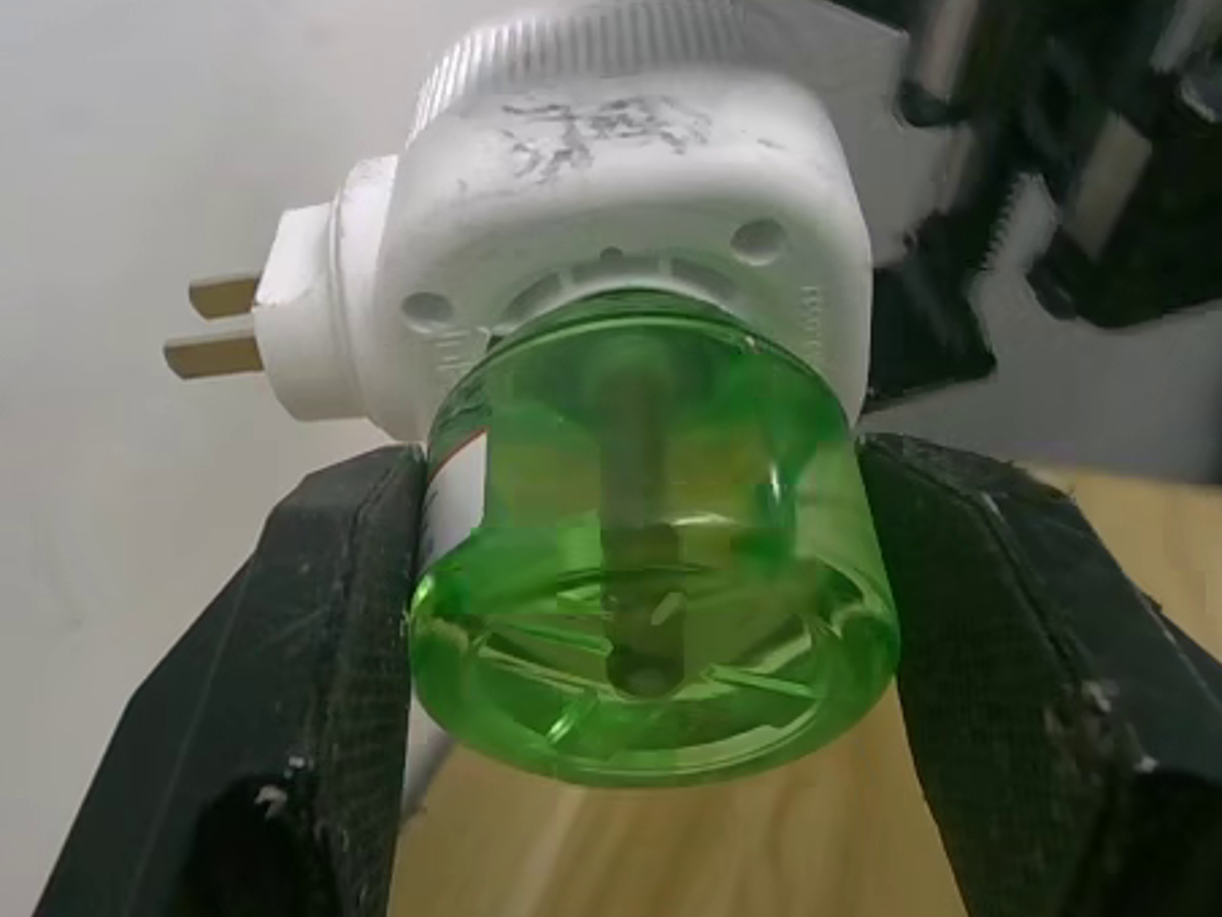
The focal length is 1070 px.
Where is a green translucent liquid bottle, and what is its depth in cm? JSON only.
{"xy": [650, 601], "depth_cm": 7.9}
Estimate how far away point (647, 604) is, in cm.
7.9
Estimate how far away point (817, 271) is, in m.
0.10
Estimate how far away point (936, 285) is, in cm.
15.4
